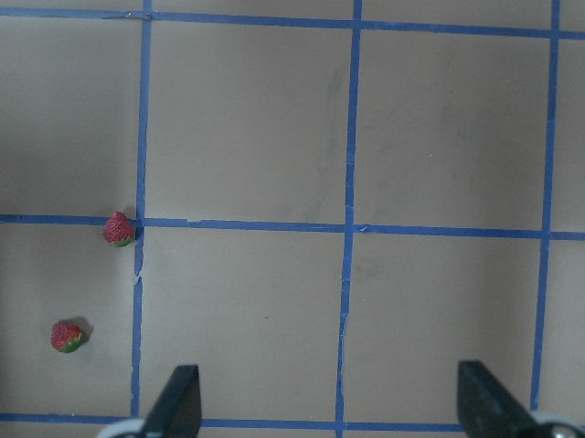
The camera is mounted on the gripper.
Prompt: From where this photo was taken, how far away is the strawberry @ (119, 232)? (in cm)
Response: I'd say 47.2 centimetres.

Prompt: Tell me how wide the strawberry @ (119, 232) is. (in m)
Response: Approximately 0.031 metres.

